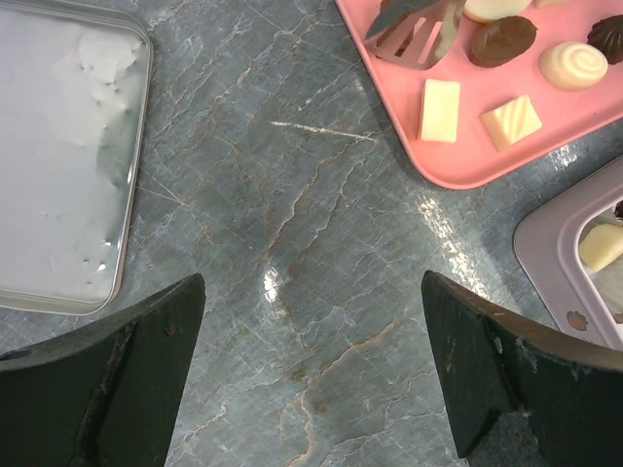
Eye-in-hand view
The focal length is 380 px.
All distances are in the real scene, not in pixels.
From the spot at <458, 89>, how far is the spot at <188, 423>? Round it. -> Roughly 0.27m.
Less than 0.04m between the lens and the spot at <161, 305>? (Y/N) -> N.
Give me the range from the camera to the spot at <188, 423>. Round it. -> Depth: 0.25m.
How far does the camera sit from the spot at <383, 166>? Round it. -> The depth is 0.24m.
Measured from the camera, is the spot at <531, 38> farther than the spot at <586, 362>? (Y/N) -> Y.
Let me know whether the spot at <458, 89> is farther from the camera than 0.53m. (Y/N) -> N.
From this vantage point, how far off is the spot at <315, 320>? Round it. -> 0.25m, roughly.
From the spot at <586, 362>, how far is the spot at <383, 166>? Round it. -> approx 0.19m
